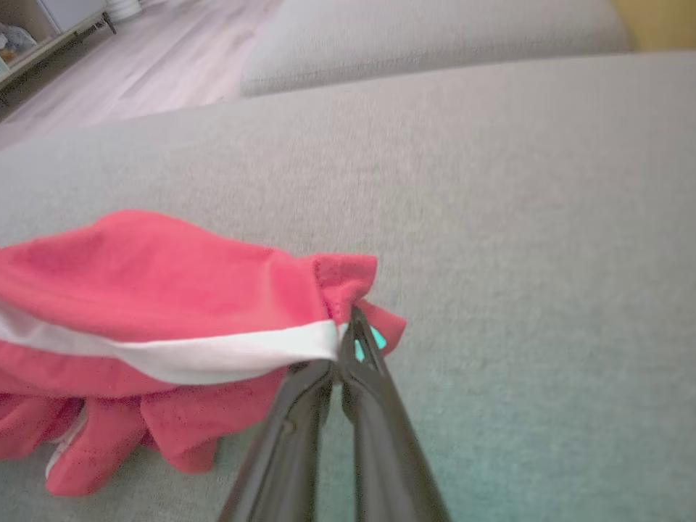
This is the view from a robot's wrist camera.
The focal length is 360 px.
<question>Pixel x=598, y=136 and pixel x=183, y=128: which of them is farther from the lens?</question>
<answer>Pixel x=183, y=128</answer>
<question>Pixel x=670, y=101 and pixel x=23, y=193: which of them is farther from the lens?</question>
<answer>Pixel x=23, y=193</answer>
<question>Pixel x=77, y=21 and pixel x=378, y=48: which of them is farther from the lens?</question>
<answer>Pixel x=77, y=21</answer>
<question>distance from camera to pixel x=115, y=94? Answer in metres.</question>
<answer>1.669m</answer>
